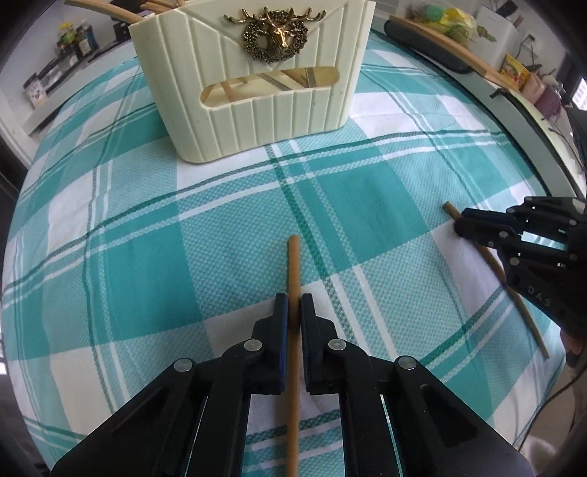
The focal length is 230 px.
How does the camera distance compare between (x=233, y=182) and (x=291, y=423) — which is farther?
(x=233, y=182)

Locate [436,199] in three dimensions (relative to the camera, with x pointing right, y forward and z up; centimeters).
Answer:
(12.1, 16.0, 3.6)

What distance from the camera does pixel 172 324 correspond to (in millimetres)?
117

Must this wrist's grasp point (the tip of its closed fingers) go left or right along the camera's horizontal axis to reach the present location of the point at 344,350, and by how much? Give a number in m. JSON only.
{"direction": "right", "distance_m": 0.020}

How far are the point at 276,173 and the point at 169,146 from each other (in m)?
0.108

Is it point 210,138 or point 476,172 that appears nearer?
point 210,138

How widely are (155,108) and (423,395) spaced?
0.331m

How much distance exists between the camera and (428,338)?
0.385 ft

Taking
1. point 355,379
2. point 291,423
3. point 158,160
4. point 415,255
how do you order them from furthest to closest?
point 158,160 > point 415,255 > point 291,423 > point 355,379

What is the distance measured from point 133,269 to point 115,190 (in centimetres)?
8.5

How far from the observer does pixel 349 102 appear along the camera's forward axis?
15.8cm

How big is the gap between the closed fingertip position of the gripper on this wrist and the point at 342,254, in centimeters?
4.3

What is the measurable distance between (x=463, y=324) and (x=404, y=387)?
108 millimetres

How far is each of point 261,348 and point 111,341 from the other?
4.67 inches

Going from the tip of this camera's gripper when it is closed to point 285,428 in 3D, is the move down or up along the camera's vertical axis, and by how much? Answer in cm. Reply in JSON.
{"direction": "down", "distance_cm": 6.9}

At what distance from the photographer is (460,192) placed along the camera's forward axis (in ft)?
0.544

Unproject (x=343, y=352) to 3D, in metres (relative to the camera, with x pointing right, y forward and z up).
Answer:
(0.019, 0.075, -0.040)

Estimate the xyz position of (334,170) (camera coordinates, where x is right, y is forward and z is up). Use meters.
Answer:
(0.032, 0.164, 0.055)

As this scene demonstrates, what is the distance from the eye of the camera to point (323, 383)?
0.066 meters

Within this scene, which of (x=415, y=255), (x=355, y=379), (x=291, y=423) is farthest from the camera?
(x=415, y=255)

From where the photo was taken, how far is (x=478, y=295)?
128 mm

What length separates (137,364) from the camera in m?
0.104

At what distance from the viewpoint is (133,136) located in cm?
18.0

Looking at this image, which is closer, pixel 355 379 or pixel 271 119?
pixel 355 379

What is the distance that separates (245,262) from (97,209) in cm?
15.1

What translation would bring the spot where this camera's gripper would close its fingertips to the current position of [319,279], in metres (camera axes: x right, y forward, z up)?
(0.017, 0.000, 0.013)

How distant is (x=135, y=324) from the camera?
0.114 meters
